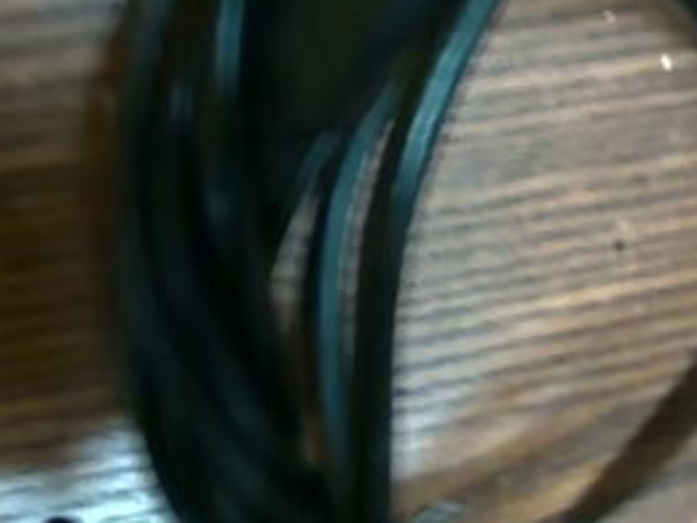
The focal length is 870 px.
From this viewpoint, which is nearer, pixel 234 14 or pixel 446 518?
pixel 234 14

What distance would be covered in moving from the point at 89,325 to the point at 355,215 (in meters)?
0.04

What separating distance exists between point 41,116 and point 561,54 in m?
0.06

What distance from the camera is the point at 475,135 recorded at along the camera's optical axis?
0.11 metres

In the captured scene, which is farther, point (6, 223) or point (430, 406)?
point (430, 406)

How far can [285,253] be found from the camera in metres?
0.10

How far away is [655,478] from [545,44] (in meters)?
0.07

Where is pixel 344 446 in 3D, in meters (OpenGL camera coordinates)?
(-0.001, -0.022, -0.103)

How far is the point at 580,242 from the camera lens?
0.12 m

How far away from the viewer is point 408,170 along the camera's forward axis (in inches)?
3.78

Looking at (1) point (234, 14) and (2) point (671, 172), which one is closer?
(1) point (234, 14)

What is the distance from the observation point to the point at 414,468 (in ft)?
0.40

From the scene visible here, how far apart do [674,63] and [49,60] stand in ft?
0.26

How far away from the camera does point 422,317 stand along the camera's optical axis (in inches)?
4.56

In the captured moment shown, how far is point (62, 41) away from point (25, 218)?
0.068 feet

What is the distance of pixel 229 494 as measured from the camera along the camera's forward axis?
0.11m

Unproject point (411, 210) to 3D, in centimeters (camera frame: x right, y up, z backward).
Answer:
(0.7, 0.6, -9.8)

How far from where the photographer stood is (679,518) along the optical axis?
13.5 cm

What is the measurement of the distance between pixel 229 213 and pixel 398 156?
0.066 feet

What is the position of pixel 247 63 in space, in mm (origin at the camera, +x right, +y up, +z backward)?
(-11, 22, -97)

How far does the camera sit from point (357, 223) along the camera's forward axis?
0.10m
